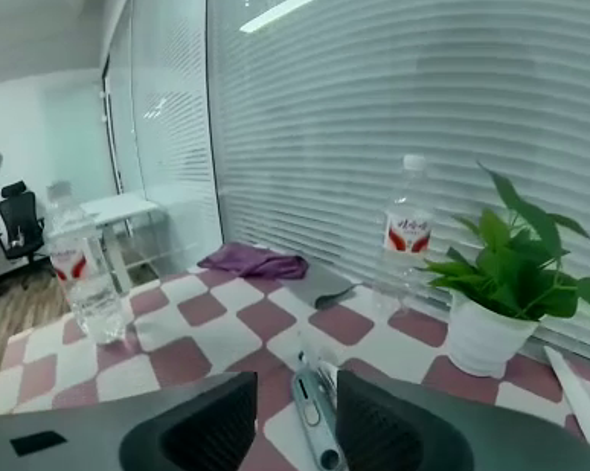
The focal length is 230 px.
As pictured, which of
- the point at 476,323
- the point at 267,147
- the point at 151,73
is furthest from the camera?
the point at 151,73

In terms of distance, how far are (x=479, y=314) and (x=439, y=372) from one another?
0.297ft

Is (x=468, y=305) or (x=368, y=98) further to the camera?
(x=368, y=98)

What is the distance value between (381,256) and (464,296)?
5.17 inches

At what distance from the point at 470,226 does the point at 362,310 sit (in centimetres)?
19.8

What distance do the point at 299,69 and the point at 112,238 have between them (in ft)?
4.428

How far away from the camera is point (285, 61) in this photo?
45.0 centimetres

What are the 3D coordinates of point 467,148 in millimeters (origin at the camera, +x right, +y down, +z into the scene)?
(244, -130, 276)

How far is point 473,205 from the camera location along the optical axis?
0.940 ft

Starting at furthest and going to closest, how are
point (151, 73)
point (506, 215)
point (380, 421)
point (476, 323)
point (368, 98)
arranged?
point (151, 73) > point (368, 98) > point (506, 215) > point (476, 323) > point (380, 421)

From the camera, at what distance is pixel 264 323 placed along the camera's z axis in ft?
1.036

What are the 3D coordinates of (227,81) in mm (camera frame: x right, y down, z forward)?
(-192, -447, 595)

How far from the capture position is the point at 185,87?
2.422ft

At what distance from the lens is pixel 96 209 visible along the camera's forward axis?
1251 millimetres

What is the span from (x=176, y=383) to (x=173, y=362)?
3.6 cm

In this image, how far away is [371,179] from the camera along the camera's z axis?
398 mm

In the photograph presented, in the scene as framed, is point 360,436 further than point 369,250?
No

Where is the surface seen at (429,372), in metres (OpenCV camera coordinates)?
(0.157, 0.157, 0.215)

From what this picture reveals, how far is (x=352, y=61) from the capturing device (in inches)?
14.04

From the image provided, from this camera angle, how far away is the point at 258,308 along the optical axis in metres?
0.353

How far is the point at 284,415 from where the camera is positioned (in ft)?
0.597

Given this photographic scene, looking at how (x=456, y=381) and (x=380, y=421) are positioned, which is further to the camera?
(x=456, y=381)

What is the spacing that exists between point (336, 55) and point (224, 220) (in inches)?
23.15
